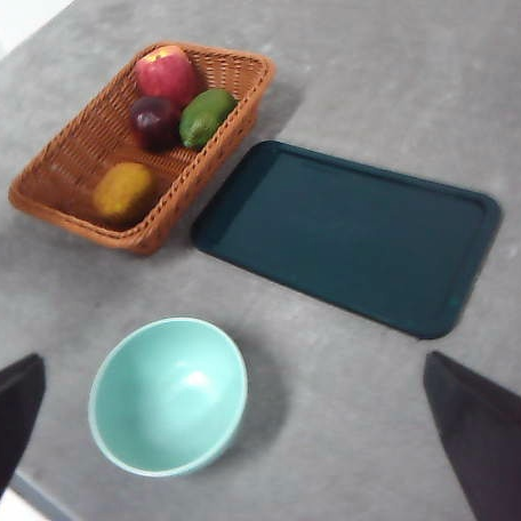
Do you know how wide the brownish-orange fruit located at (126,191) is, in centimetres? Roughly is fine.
5 cm.
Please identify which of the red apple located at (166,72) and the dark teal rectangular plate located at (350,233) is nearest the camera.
The dark teal rectangular plate.
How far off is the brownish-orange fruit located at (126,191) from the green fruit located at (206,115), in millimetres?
126 mm.
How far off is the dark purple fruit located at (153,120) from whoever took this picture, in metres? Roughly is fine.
0.57 m.
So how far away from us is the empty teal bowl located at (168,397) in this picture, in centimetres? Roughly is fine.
43 cm.
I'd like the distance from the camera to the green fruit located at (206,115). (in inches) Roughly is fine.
22 in.
